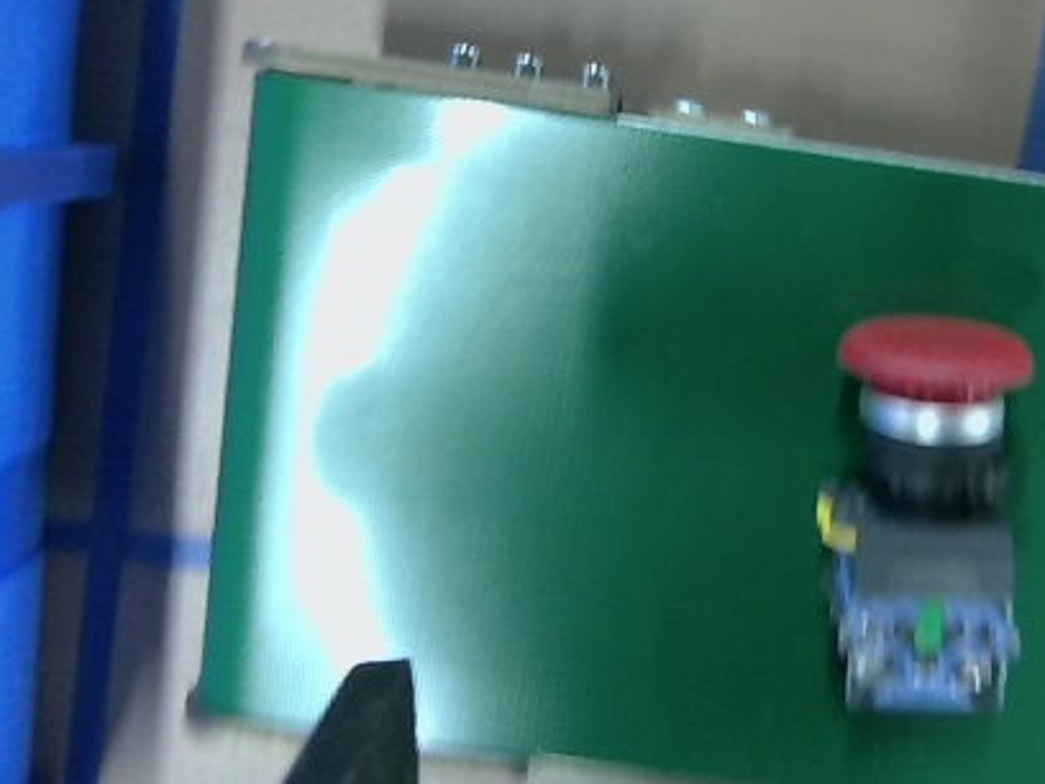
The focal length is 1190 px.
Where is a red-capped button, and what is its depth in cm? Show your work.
Location: (941, 359)
Edges: (838, 358), (1033, 358)
Size in the image = 1033 - 838 = 195 px
Actual size: about 4.2 cm
Distance from the camera = focal length * actual size / size in the image = 1190 * 4.2 / 195 = 25.6 cm
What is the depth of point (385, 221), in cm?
25.8
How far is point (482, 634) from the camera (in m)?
0.27
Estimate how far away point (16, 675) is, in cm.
32.8
